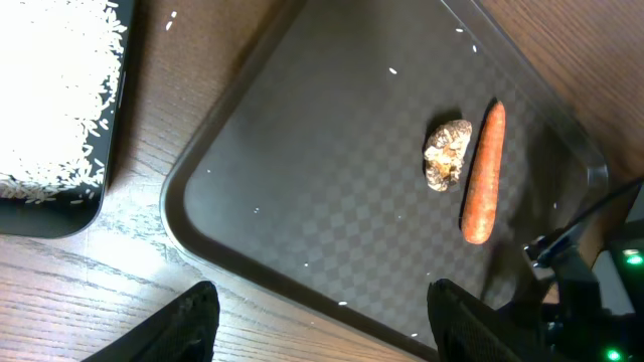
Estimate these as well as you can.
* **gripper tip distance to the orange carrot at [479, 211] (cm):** 27.7
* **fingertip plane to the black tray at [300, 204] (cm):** 16.7
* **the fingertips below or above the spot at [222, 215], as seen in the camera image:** below
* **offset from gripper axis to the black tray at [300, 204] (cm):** 2.0 to the left, 6.5 down
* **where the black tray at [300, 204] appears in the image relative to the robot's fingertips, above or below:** above
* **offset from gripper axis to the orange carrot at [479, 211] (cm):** 15.4 to the right, 9.7 down
